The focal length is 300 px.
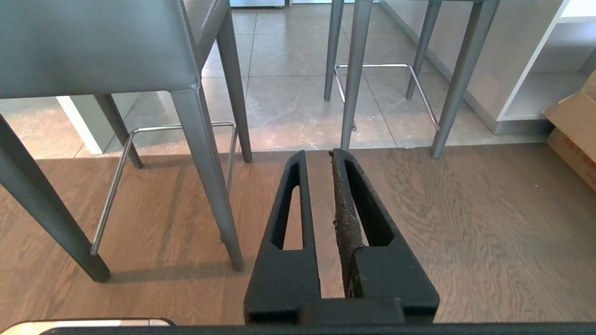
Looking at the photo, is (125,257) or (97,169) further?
(97,169)

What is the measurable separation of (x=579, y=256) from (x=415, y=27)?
144.1cm

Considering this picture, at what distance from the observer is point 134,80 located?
0.394 metres

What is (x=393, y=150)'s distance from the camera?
110.2cm

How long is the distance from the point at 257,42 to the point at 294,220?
129.9cm

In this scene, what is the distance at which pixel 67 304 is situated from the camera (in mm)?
699

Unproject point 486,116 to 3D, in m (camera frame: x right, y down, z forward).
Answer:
(0.746, -0.214, 1.191)

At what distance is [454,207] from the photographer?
91.5cm

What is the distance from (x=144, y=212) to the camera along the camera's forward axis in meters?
0.890

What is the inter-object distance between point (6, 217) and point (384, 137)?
124.9 centimetres

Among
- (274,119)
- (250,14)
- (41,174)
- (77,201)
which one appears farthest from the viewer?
(250,14)

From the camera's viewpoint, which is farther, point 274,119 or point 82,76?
point 274,119

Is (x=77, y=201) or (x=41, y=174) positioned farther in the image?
(x=77, y=201)

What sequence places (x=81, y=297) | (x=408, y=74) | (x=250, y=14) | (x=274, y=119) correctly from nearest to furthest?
(x=81, y=297), (x=274, y=119), (x=408, y=74), (x=250, y=14)

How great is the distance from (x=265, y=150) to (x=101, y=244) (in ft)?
1.876

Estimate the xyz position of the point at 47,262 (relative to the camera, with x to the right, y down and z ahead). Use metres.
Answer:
(-0.660, 0.242, 0.774)

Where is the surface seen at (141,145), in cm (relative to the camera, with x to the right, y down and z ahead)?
(-58.9, -8.9, 110.7)

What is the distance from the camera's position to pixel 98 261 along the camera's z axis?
69.9cm

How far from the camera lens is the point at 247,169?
3.368ft

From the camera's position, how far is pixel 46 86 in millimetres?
387

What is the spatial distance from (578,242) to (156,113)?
1515mm

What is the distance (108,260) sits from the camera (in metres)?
0.780

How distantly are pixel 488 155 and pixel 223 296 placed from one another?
101.2 cm
